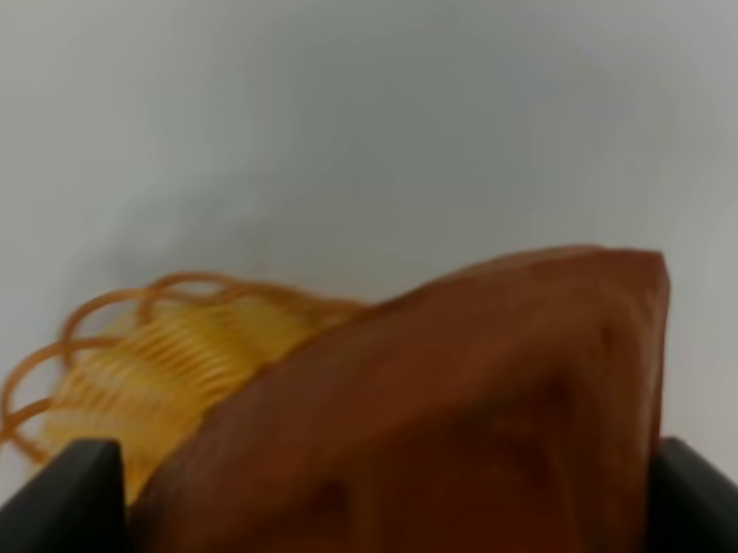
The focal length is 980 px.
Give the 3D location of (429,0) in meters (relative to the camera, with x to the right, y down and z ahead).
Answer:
(0.017, -0.080, 0.286)

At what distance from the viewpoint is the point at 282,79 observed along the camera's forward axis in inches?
11.40

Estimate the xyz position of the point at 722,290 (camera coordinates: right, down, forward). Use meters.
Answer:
(0.093, 0.004, 0.264)

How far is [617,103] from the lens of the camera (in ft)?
0.91

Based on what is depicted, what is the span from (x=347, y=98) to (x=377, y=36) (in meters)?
0.02

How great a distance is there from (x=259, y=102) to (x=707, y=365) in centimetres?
14.5

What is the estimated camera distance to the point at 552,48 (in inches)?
11.06

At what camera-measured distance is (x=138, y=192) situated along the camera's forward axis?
289mm

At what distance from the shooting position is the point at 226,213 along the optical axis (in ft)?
0.95

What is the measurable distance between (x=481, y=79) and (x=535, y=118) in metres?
0.02

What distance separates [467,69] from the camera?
28.3 cm

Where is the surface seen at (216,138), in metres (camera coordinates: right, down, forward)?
(-0.045, -0.041, 0.290)

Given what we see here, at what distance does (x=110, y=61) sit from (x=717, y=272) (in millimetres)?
183

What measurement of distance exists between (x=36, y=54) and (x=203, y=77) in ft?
0.17

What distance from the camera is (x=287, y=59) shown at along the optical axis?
290 millimetres

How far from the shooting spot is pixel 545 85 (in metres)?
0.28

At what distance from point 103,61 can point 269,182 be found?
6.2cm

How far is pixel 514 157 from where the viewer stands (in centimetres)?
27.8
